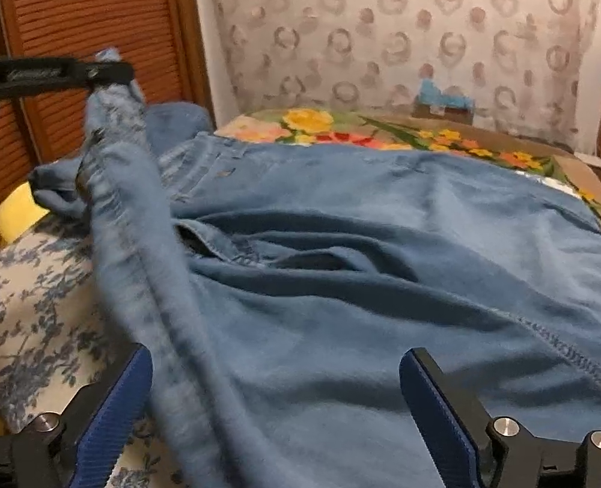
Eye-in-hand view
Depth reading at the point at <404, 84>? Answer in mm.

1940

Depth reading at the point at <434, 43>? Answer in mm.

1737

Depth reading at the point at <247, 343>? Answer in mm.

237

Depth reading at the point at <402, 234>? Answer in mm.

276

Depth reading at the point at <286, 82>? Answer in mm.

2164

